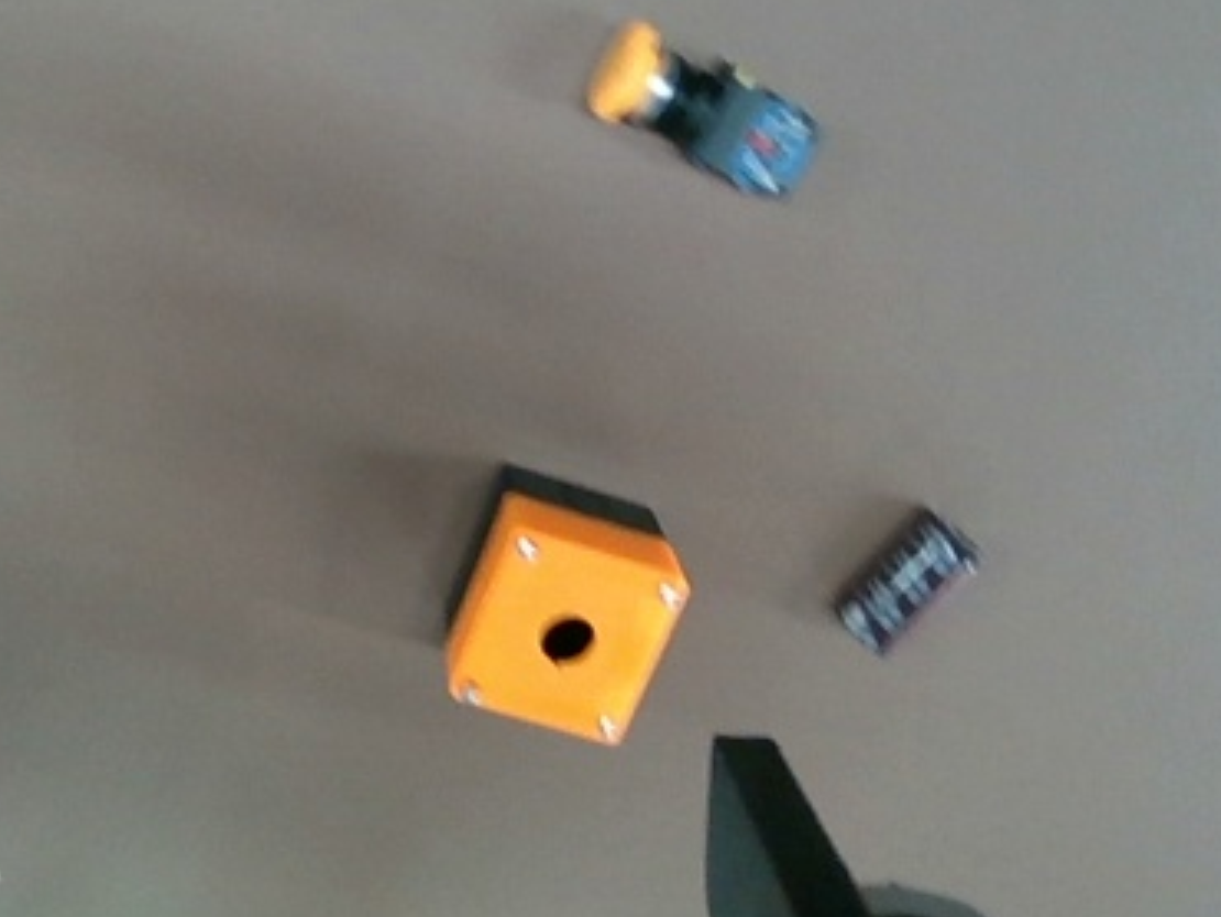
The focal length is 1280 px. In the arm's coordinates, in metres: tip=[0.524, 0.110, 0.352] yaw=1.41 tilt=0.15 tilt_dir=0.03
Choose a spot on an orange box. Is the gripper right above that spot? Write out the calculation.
Orange box: pixel (569, 625)
Where the gripper would land: (367, 215)
Gap right in the picture: about 0.077 m
Gap up in the picture: about -0.159 m
Picture right, in the arm's axes = (cos(yaw), sin(yaw)) = (cos(1.41), sin(1.41)) = (0.160, 0.987)
Picture up, in the arm's axes = (-sin(yaw), cos(yaw)) = (-0.987, 0.160)
Move = gap right * picture right + gap up * picture up = 0.077 * (0.160, 0.987) + (-0.159) * (-0.987, 0.160) = (0.169, 0.051) m
New position = tip + move = (0.524, 0.110) + (0.169, 0.051) = (0.693, 0.161) m
Length of the move = sqrt(0.169^2 + 0.051^2) = 0.177 m
Lined up (within 0.02 m)? 0.177 >= 0.02, so no
